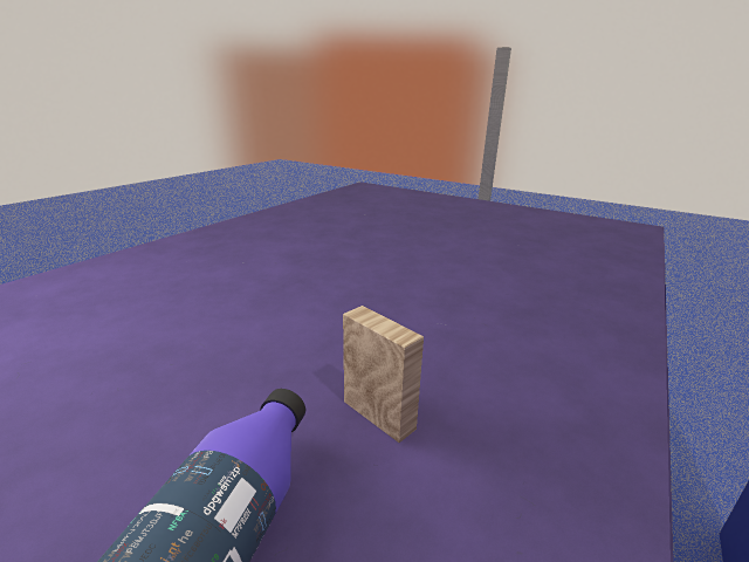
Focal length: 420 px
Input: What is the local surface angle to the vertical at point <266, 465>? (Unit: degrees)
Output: 41 deg.
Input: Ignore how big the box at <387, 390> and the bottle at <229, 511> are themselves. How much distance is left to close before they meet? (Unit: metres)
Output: 0.048 metres.
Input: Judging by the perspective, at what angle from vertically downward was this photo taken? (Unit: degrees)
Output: 65 deg.
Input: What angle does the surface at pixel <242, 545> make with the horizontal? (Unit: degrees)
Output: 75 deg.
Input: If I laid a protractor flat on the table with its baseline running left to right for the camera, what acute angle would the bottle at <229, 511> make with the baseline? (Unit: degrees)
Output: 74 deg.
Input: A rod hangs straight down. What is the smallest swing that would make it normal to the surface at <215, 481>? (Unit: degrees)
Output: 15 deg.
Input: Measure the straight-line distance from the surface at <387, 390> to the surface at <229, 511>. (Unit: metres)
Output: 0.134 metres.
